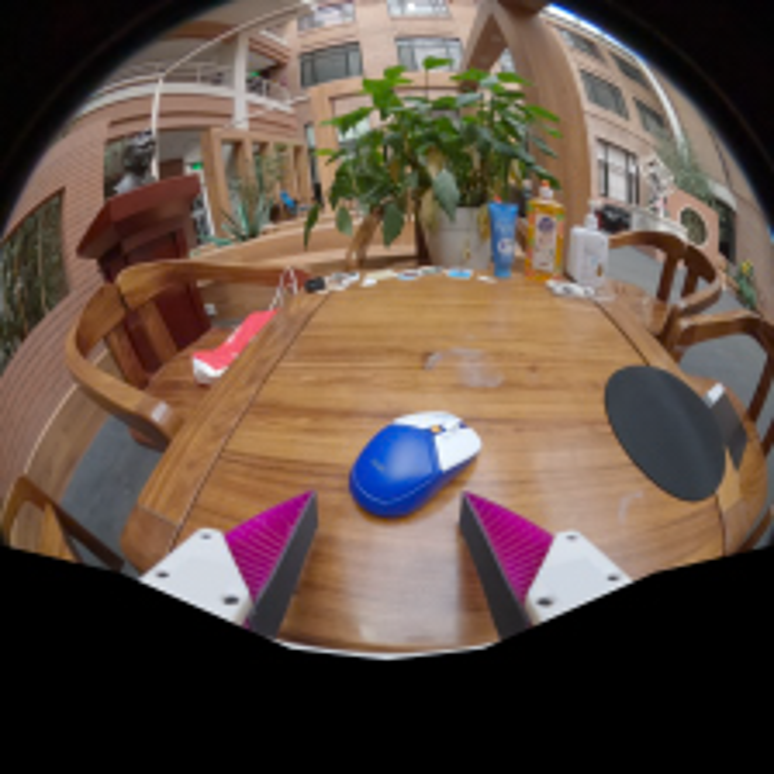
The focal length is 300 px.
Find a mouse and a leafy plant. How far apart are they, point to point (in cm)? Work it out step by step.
Mouse: at (412, 457), depth ≈ 20.4 cm
Leafy plant: at (426, 157), depth ≈ 76.2 cm
Difference in the image plane ≈ 79.7 cm
Depth difference = 76.2 - 20.4 = 55.8 cm
Straight-line distance = √(difference in the image plane² + depth difference²) = √(79.7² + 55.8²) = 97.3 cm
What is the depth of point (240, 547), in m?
0.094
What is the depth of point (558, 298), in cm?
48.1
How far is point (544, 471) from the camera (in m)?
0.217
